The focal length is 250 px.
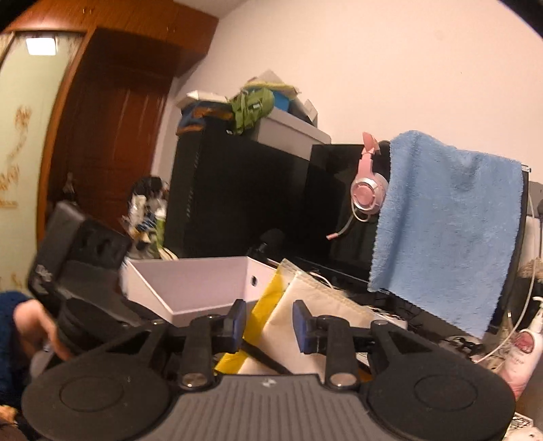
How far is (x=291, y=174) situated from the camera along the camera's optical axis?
28.89 inches

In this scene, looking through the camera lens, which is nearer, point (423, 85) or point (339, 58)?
point (423, 85)

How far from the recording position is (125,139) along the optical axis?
6.407 feet

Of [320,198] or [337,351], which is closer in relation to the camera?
[337,351]

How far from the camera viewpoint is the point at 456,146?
51.4 cm

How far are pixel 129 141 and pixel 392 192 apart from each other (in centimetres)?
236.0

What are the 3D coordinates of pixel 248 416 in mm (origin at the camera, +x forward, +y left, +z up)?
(43, 4, -35)

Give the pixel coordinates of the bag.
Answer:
(283,322)

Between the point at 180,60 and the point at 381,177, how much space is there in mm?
2208

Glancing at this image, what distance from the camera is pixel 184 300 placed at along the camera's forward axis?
0.504m

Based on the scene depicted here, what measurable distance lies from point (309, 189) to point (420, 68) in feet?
1.894

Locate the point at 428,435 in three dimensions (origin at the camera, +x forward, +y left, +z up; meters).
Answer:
(0.031, -0.031, -0.037)

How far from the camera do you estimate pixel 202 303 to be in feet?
1.769

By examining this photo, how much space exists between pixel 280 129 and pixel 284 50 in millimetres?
728

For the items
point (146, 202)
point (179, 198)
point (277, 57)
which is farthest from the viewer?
point (146, 202)

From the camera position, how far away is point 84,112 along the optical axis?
1.574 meters

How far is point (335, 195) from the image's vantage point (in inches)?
25.65

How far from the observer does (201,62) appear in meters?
1.701
